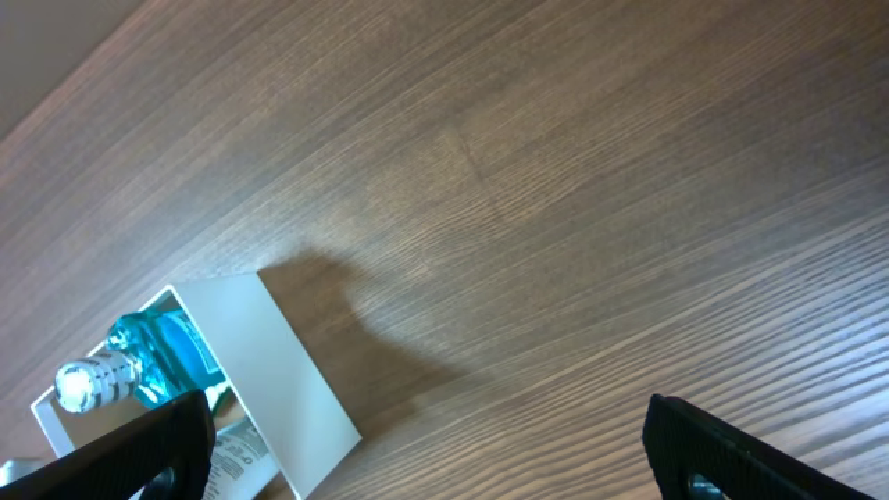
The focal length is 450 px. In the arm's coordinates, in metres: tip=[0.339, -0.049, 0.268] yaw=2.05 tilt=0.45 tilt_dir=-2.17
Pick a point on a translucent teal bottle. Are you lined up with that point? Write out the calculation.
Translucent teal bottle: pixel (156, 363)
Spot straight below the gripper: (519, 281)
Gap right in the picture ≈ -0.235 m
Gap up in the picture ≈ -0.050 m
Picture right, in the arm's axes = (cos(yaw), sin(yaw)) = (cos(2.05), sin(2.05)) = (-0.461, 0.887)
Picture up, in the arm's axes = (-sin(yaw), cos(yaw)) = (-0.887, -0.461)
Move = gap right × picture right + gap up × picture up = -0.235 × (-0.461, 0.887) + (-0.050) × (-0.887, -0.461) = (0.153, -0.185) m
New position = tip + move = (0.339, -0.049) + (0.153, -0.185) = (0.492, -0.234) m
Distance to move = √(0.153² + (-0.185)²) = 0.240 m
Lined up (within 0.02 m)? 0.240 ≥ 0.02, so no
